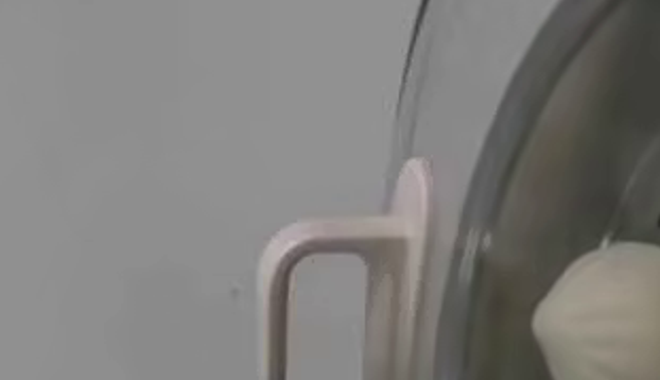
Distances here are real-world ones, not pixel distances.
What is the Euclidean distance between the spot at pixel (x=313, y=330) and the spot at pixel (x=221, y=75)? 21.1 cm
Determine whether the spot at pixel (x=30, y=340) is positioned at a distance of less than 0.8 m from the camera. yes
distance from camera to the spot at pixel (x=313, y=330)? 55.6 cm, roughly.
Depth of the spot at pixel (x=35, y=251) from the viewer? 51.7 cm, roughly.
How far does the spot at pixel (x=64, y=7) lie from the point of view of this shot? Roughly 50.3 cm.
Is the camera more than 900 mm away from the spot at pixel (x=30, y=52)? no
